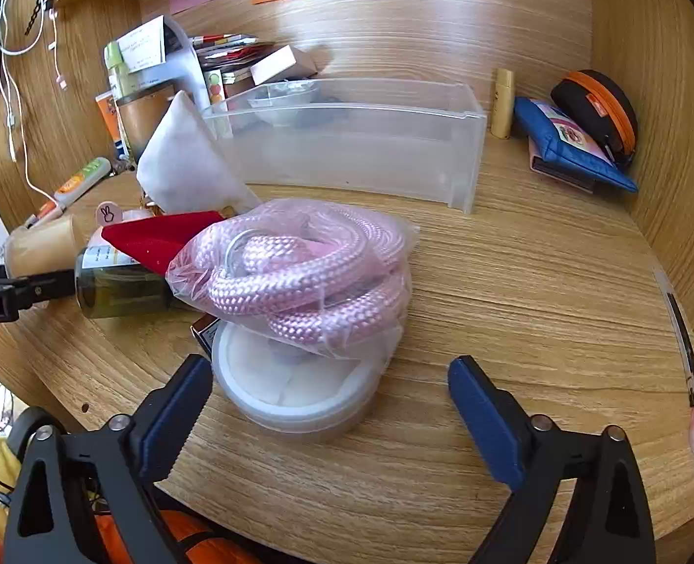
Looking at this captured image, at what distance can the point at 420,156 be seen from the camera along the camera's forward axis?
0.656 feet

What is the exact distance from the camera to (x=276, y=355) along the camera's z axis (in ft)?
0.332

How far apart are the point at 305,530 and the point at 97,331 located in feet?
0.553

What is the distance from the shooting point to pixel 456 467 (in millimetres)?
94

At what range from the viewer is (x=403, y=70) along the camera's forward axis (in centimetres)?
36.2

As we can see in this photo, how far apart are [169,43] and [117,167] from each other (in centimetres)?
20.7

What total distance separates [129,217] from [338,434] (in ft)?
0.608

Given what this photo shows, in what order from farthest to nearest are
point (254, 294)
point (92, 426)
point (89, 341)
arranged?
point (89, 341) → point (92, 426) → point (254, 294)

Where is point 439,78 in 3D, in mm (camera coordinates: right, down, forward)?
(140, -296, 357)

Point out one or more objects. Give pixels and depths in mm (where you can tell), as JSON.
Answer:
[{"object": "clear plastic bin", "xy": [358, 147]}, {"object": "black-orange case", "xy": [599, 108]}, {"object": "blue pouch", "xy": [574, 147], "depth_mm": 211}]

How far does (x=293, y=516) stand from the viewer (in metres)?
0.083

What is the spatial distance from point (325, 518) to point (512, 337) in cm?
11.9

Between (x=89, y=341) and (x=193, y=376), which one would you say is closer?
(x=193, y=376)

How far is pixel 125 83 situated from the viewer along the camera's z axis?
29.7cm

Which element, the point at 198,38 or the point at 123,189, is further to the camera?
the point at 198,38

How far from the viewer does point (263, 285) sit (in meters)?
0.078

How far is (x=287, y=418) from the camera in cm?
9.0

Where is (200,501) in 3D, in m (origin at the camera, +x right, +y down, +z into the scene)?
(-0.055, 0.086, 0.085)
